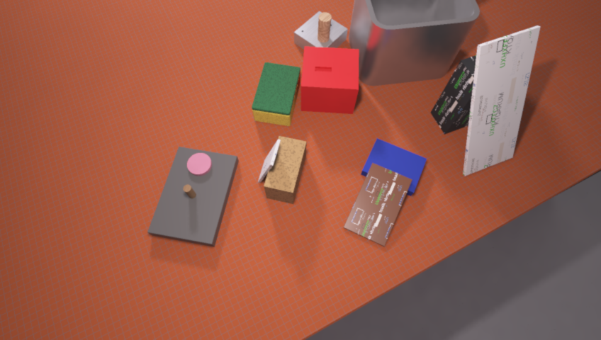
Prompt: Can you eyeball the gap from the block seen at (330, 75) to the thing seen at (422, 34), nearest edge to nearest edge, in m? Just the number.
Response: 0.008

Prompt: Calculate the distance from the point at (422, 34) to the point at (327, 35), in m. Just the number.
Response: 0.168

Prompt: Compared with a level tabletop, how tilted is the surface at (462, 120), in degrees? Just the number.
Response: 90

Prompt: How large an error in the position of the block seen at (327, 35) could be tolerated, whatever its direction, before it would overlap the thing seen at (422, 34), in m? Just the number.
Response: 0.005

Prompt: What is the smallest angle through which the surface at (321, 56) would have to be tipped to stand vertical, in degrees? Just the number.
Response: 90

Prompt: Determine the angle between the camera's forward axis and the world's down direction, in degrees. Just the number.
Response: 25

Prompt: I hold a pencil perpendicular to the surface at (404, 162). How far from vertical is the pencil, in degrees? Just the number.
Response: 0

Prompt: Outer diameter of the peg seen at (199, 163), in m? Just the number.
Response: 0.036

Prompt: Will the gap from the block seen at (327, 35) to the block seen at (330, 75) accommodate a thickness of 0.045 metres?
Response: No.

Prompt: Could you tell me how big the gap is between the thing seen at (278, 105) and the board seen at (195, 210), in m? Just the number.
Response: 0.077

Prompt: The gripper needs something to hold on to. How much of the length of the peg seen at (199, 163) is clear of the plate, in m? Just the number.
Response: 0.007

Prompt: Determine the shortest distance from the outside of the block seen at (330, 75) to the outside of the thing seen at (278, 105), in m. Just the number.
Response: 0.005

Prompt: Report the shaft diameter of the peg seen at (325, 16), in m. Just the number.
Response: 0.021

